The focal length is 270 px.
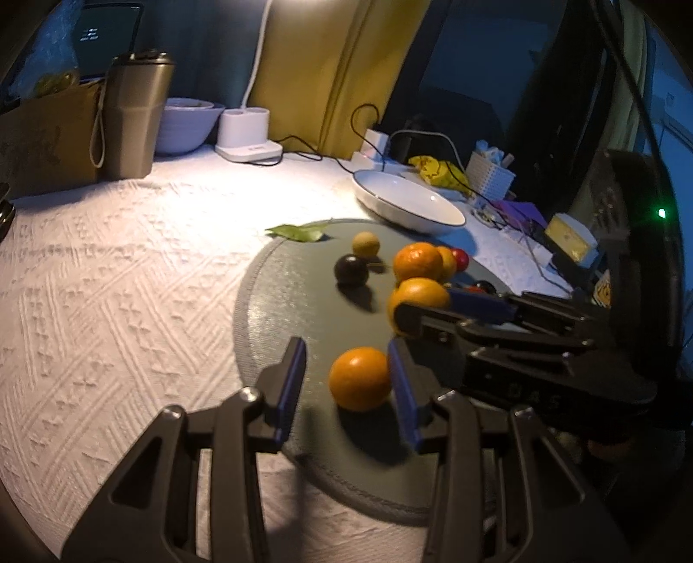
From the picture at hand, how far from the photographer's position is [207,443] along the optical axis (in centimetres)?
6.1

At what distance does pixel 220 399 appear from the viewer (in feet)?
0.38

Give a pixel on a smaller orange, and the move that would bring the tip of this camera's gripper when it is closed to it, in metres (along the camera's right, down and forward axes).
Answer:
(360,379), offset (0.007, 0.007, -0.025)

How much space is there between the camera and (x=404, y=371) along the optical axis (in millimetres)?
90

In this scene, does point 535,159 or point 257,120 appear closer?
point 257,120

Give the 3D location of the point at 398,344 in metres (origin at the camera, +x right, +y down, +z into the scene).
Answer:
(0.023, 0.027, 0.109)

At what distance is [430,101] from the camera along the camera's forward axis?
22.06 inches

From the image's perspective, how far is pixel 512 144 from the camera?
0.81 meters

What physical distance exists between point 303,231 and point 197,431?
210mm

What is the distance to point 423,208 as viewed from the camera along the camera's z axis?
403 mm

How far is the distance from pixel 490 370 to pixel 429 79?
706 mm

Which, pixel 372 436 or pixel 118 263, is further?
pixel 118 263

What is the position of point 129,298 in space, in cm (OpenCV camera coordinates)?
(-14.2, 1.2, 13.3)

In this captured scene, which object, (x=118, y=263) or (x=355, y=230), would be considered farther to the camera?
(x=355, y=230)

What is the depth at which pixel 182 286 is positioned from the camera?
15.9 cm

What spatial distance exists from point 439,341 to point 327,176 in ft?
1.19

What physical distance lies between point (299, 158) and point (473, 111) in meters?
0.59

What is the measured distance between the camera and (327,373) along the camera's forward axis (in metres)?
0.15
